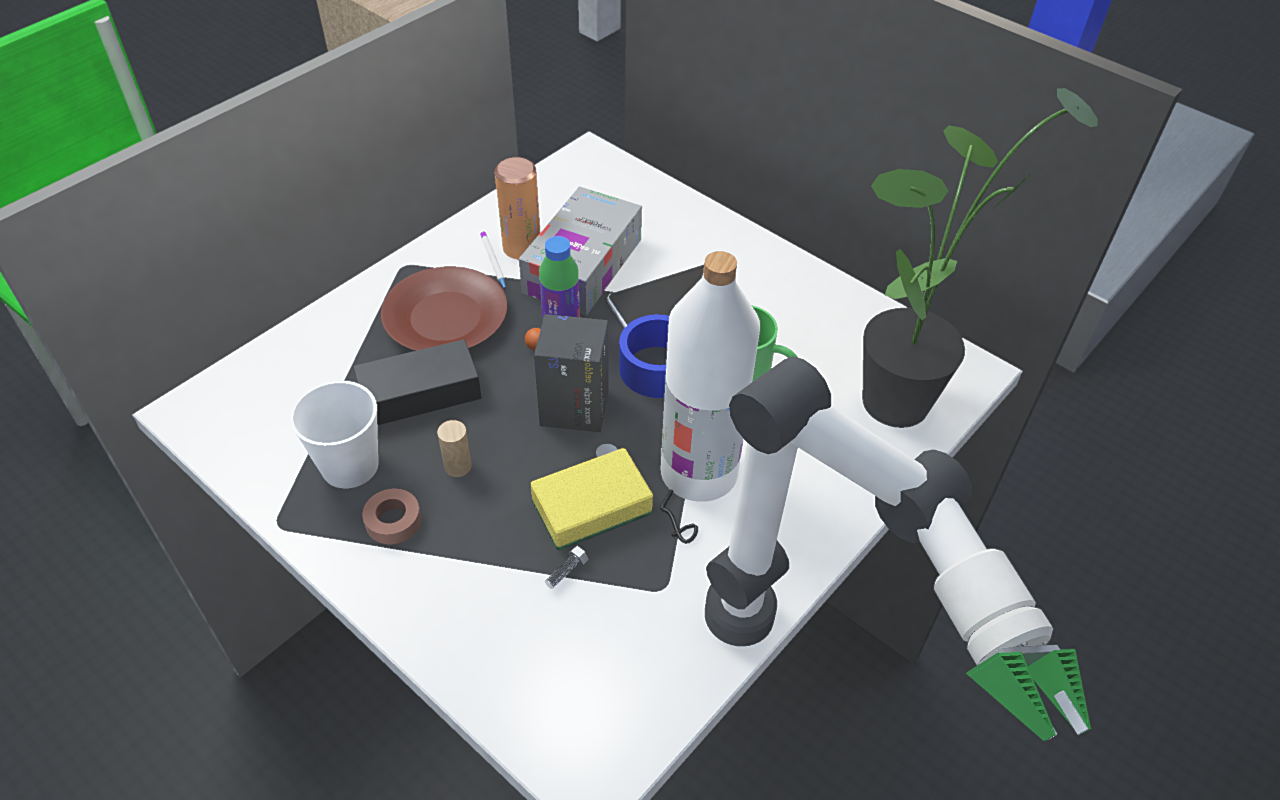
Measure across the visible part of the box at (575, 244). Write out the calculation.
Actual size ≈ 10.9 cm
Endpoints: (547, 224), (615, 273)
Size in the image = √((615 − 547)² + (273 − 224)²) = 84 px
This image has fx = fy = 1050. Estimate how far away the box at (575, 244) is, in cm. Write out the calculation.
Depth = focal length × actual size ÷ size in the image = 1050 × 10.9 ÷ 84 = 136.2 cm
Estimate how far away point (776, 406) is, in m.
0.782
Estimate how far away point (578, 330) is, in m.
1.159
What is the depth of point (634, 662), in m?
1.031
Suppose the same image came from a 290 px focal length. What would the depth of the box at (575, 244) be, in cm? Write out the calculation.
Depth = focal length × actual size ÷ size in the image = 290 × 10.9 ÷ 84 = 37.6 cm
